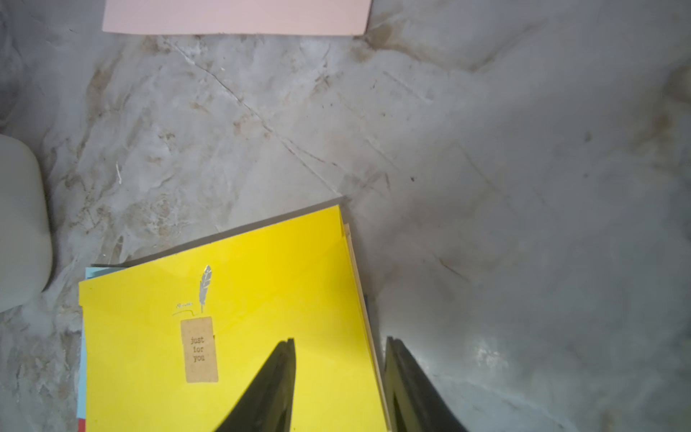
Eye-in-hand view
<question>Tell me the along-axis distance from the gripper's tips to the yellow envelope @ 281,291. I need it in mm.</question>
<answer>Roughly 38mm.</answer>
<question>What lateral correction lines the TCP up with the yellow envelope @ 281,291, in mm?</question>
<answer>33mm to the left, more or less.</answer>
